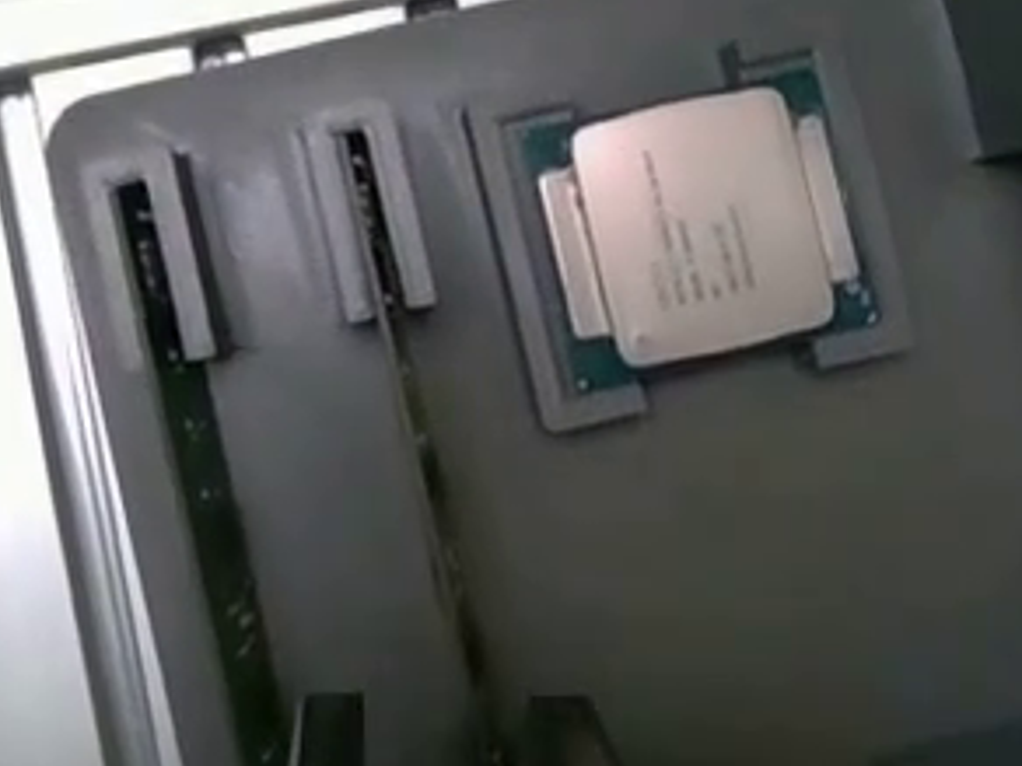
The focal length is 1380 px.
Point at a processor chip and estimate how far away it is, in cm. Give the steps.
Location: (698, 208)
Edge pixels: (667, 107), (720, 350)
Size in the image = sqrt((720 - 667)^2 + (350 - 107)^2) = 249 px
Actual size ≈ 4.1 cm
Distance from the camera = focal length * actual size / size in the image = 1380 * 4.1 / 249 = 22.7 cm
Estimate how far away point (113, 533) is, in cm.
25.0
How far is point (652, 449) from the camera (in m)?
0.240
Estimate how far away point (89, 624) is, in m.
0.250
